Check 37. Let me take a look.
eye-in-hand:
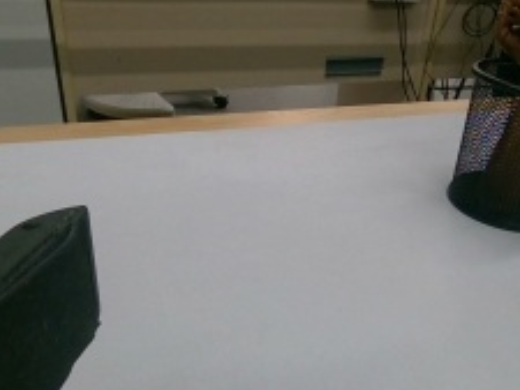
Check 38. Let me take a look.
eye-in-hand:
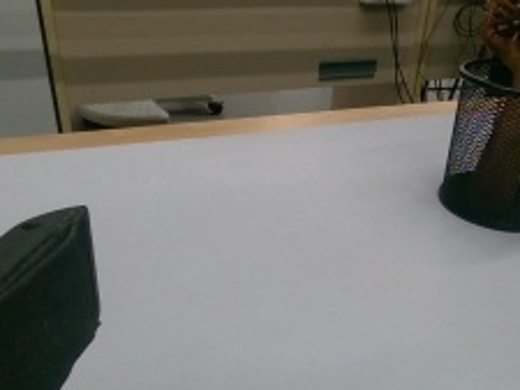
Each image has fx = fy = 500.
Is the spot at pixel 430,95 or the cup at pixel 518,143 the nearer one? The cup at pixel 518,143
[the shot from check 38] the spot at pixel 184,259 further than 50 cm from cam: Nope
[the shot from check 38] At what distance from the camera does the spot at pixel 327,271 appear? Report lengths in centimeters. 29.6 cm
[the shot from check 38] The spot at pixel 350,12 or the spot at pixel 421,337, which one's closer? The spot at pixel 421,337
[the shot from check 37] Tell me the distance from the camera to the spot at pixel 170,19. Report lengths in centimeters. 139.9 cm
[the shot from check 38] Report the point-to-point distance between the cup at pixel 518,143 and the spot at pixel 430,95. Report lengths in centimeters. 156.9 cm
